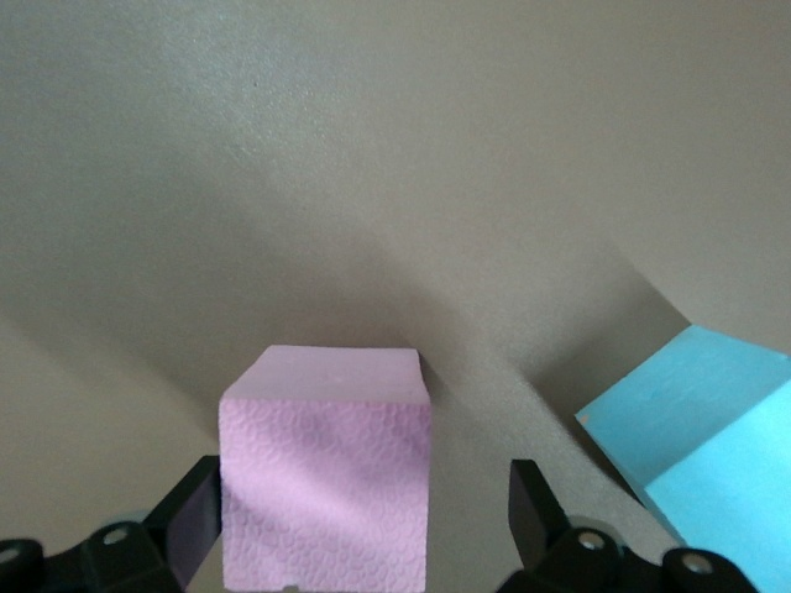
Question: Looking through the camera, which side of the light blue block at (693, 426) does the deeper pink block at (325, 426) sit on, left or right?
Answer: Left

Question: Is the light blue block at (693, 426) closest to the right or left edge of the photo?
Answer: Right

